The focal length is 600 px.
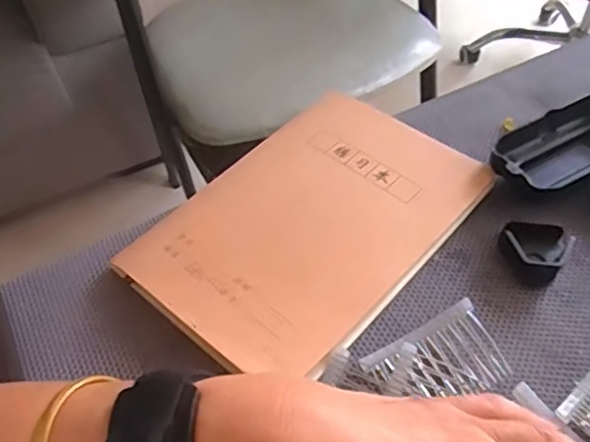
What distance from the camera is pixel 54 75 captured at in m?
1.12

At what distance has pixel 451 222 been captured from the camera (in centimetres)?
35.8

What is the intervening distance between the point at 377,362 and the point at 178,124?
2.454 feet

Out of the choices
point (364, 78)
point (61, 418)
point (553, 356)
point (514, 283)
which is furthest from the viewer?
point (364, 78)

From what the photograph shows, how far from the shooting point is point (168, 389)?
23.3 cm

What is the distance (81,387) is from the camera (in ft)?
0.86

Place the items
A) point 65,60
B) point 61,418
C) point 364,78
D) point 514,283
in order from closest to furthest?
point 61,418, point 514,283, point 364,78, point 65,60

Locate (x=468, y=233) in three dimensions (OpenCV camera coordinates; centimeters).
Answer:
(10.6, 0.8, 36.7)

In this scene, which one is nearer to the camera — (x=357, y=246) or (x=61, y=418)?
(x=61, y=418)

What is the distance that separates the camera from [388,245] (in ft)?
1.15

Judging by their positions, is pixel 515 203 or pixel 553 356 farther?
pixel 515 203

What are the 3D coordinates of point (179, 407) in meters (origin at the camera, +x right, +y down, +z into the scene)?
(-0.045, 0.072, 0.234)

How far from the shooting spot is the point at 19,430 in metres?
0.25

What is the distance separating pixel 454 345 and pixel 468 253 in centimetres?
6.7

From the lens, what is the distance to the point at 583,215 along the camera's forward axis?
0.37m

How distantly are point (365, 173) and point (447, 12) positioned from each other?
1.85 metres

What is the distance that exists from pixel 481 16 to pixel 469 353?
75.62 inches

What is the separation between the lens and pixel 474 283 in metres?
0.34

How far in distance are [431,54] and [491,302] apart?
74.8 centimetres

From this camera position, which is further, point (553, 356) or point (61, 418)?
point (553, 356)

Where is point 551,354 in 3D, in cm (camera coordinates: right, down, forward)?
(13.3, 6.9, 31.3)

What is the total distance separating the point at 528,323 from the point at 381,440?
0.14m

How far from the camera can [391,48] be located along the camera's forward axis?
3.384 ft
